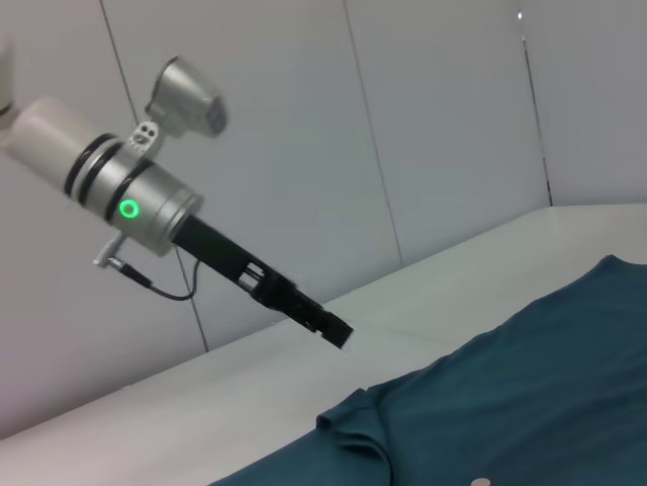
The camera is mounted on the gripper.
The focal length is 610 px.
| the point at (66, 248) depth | 84.6 centimeters |
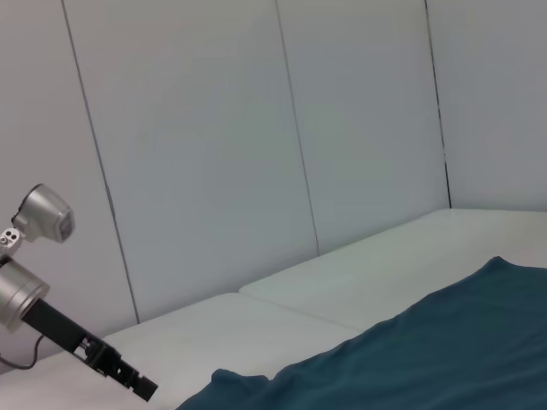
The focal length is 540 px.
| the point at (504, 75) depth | 111.8 centimeters |
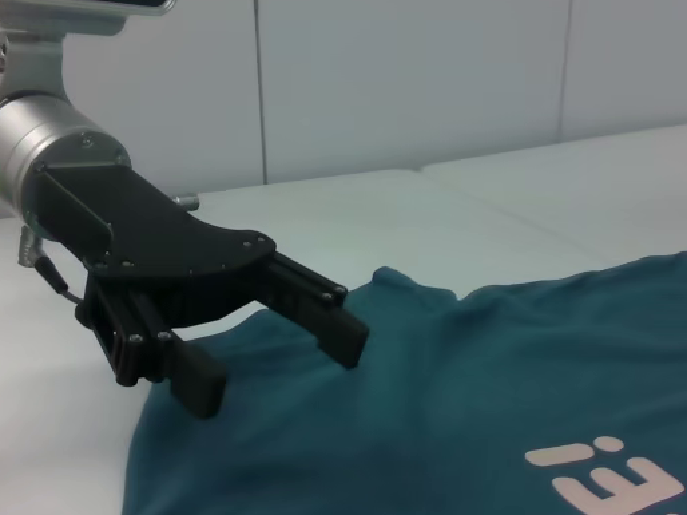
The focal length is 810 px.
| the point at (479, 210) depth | 80.1 centimeters |
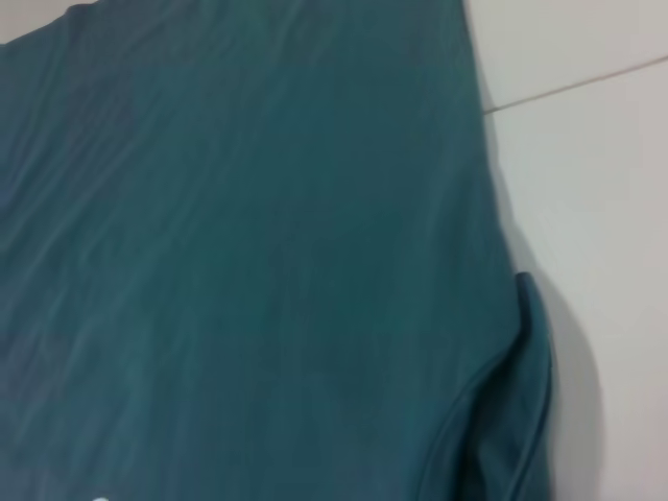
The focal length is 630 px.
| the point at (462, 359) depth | 23.6 centimeters |
